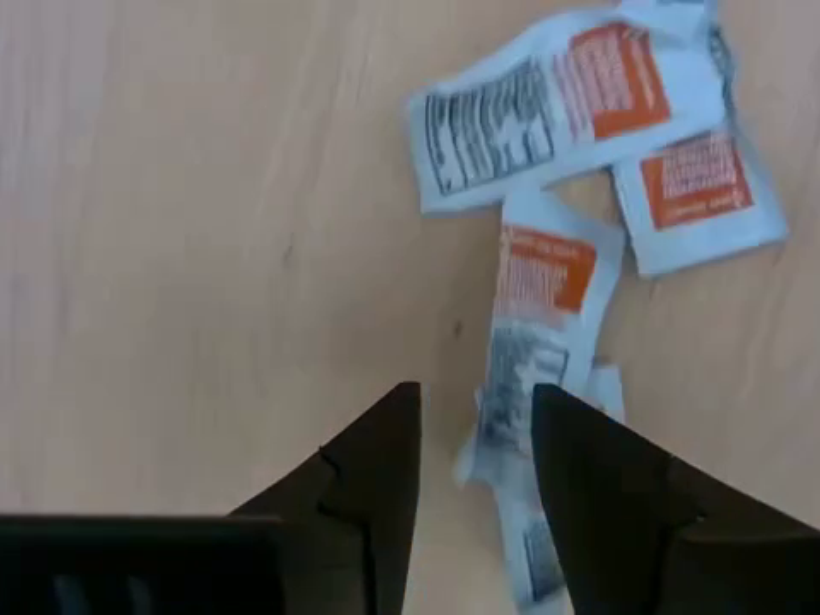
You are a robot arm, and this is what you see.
(1) need the TCP aimed at the small packet located at (701, 207), camera frame up or down?
Solution: Up, as the camera sees it.
(2) need the TCP aimed at the white packet located at (598, 87), camera frame up or down?
Solution: Up, as the camera sees it.
(3) Would you need to slide right to line up with the small packet located at (701, 207)? Yes or no?
Solution: Yes
(4) how far forward along the tool axis is the white packet located at (598, 87) relative to the finger tips
Solution: The white packet located at (598, 87) is 20 millimeters ahead.
